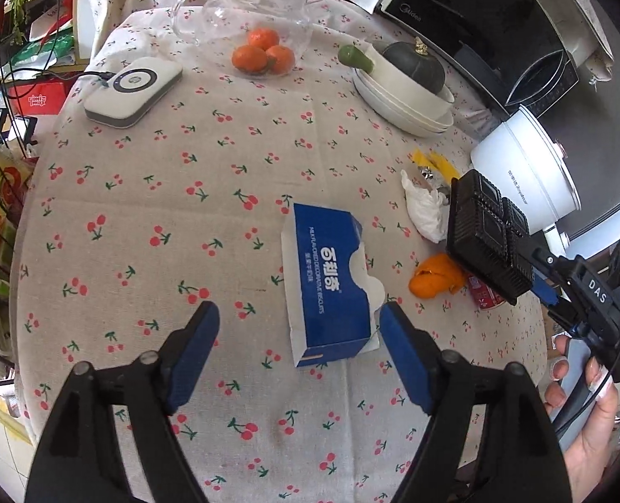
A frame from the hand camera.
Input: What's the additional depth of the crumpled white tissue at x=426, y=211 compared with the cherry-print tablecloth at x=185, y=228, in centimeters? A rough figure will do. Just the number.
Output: 8
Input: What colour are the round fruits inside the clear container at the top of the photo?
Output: The fruits are orange.
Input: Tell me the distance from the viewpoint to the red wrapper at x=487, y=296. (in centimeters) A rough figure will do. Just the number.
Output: 22
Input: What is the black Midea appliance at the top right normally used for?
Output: Heating or cooking food
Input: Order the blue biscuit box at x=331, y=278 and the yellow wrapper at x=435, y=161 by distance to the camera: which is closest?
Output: blue biscuit box
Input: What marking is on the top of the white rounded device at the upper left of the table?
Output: A dark ring
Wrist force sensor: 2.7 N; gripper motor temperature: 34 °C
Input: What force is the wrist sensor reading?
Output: 2.7 N
